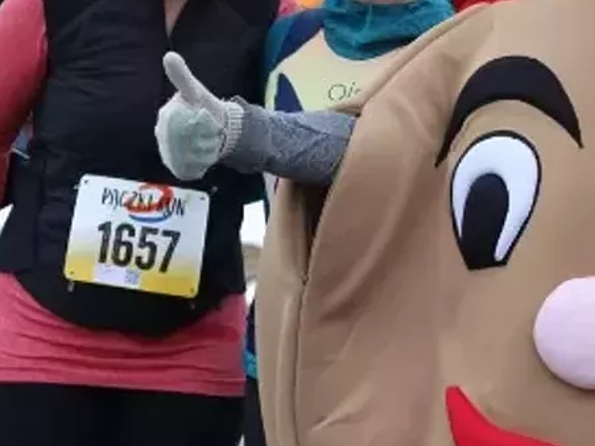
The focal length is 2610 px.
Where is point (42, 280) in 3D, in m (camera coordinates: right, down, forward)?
(-0.44, 0.10, 4.52)

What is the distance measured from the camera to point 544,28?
4.06 metres

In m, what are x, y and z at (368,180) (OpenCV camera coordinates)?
(0.11, -0.07, 4.08)

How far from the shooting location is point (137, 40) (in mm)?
4491

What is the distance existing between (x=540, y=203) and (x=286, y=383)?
508mm

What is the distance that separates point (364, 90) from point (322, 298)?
13.6 inches

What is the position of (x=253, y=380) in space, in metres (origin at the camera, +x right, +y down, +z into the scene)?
(-0.07, 0.26, 4.37)

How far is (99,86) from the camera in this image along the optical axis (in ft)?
14.7

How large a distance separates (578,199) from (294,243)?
499 mm

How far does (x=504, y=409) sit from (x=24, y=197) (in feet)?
3.62

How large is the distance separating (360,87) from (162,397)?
2.14 ft

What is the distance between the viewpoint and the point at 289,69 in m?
4.45

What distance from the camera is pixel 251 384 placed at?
4383 mm

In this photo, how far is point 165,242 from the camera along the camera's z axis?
447cm

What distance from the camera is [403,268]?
409 centimetres

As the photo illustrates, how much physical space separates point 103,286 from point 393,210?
25.1 inches

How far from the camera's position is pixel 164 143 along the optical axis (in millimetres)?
4012

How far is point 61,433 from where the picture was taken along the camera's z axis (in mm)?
4509
